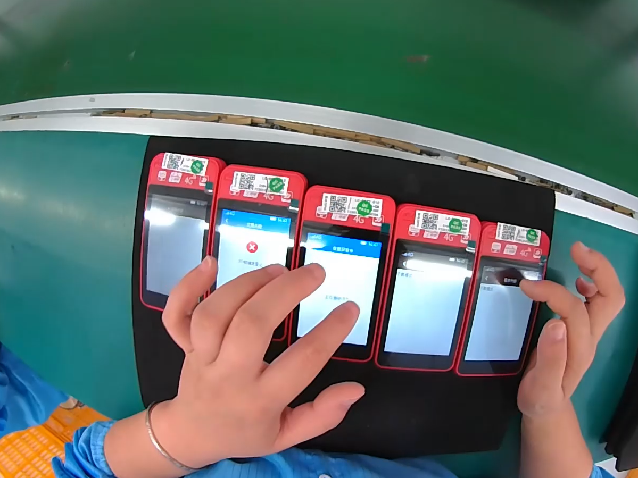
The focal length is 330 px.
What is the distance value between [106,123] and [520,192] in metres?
0.389

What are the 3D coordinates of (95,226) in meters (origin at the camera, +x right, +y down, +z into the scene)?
(-0.214, -0.011, 0.257)

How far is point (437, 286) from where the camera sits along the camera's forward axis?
8.36 inches

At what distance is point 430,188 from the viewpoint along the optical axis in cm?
22.9

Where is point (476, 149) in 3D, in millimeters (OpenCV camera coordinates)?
(126, -74, 236)

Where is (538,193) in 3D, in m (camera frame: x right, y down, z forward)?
(0.177, -0.037, 0.220)

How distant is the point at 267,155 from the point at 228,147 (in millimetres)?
35

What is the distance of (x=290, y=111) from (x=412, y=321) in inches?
7.25

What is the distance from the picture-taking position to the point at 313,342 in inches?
6.17

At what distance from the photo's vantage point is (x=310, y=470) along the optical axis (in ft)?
0.598

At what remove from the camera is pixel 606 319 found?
6.22 inches

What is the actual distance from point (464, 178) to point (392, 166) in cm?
5.7

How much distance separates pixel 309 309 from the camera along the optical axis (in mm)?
223

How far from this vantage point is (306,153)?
0.784 feet

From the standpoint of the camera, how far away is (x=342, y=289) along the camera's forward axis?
219 millimetres

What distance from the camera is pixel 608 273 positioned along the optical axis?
0.154m
